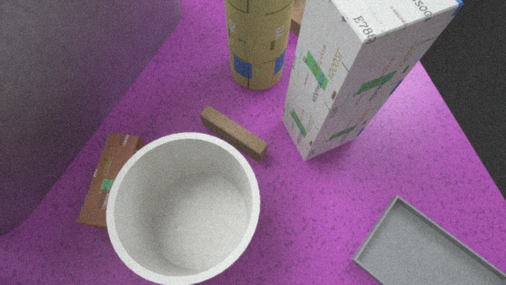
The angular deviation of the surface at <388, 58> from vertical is 0 degrees.
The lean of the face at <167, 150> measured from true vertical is 1 degree.
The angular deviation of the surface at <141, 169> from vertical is 2 degrees.
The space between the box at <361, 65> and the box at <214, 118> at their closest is 2.7 cm.
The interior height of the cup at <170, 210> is 6.5 cm.
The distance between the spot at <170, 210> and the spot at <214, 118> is 8.7 cm.
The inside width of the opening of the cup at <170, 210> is 8.8 cm.
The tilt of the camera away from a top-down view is 23 degrees.
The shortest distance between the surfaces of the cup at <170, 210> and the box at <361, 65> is 5.6 cm.
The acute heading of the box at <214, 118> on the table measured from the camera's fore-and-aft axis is 56 degrees.
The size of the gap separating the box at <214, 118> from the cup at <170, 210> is 2.3 cm.
